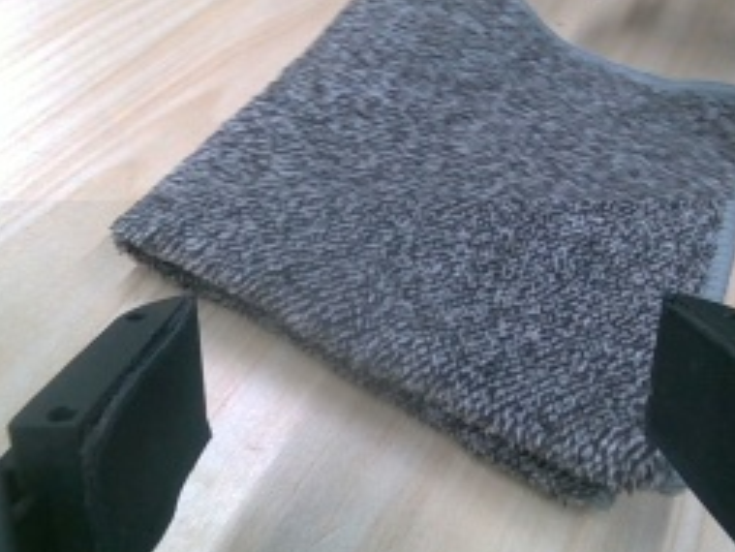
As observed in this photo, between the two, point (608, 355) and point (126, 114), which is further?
point (126, 114)

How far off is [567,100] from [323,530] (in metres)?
0.142

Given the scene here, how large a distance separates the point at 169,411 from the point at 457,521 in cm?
8.2

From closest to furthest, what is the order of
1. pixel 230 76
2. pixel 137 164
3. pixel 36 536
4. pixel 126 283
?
pixel 36 536
pixel 126 283
pixel 137 164
pixel 230 76

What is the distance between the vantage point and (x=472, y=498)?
0.143 meters

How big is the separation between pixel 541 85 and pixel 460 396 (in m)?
0.109

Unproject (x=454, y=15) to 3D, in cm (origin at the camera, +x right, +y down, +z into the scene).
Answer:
(2.7, -8.1, 19.8)

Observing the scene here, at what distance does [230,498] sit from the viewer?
13.6 cm

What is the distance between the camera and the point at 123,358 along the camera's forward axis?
7.6 centimetres

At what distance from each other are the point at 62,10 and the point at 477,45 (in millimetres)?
145

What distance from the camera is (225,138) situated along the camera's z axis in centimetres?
16.3

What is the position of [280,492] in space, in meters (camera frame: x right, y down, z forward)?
(-0.019, 0.048, 0.138)

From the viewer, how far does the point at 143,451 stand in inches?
2.96

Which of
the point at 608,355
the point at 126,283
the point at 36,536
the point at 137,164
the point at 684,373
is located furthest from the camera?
the point at 137,164

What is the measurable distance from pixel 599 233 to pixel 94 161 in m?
0.144

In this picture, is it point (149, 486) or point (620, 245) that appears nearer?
point (149, 486)

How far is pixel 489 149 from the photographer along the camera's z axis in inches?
6.84

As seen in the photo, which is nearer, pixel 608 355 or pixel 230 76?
pixel 608 355

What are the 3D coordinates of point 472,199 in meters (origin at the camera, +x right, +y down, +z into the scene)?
(0.027, -0.020, 0.164)

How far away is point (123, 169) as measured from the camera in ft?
0.605

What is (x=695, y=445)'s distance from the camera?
84 millimetres

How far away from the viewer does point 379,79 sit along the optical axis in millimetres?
177

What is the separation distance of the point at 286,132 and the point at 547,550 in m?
0.119
